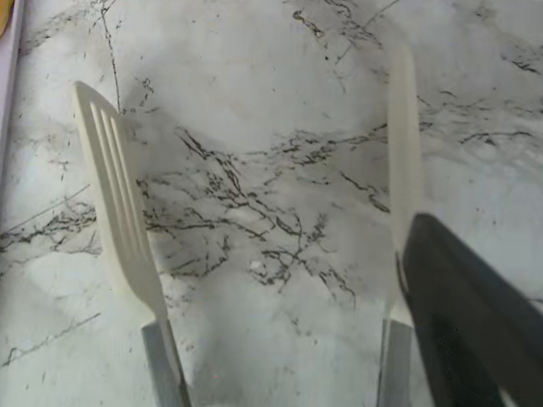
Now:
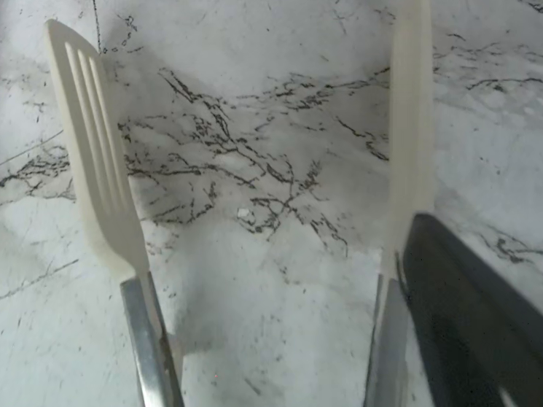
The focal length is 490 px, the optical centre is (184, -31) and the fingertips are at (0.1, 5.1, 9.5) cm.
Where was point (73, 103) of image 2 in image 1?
[97, 156]
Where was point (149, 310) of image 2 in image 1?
[168, 356]
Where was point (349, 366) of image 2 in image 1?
out of view
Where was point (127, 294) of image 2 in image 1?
[148, 339]
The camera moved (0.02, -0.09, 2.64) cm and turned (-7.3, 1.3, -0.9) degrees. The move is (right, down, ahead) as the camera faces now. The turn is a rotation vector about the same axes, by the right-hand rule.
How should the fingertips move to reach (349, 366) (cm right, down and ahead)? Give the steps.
Same point in image 1: out of view, so can't triangulate
Estimated depth ≈ 17.6 cm
Right of the camera ≈ 6.0 cm
Down from the camera ≈ 13.3 cm
Offset = (right, down, depth) − fingertips = (6.0, 13.3, 17.6) − (0.1, 5.1, 9.5) = (5.9, 8.2, 8.1) cm
Is that point where the fingertips would close? no
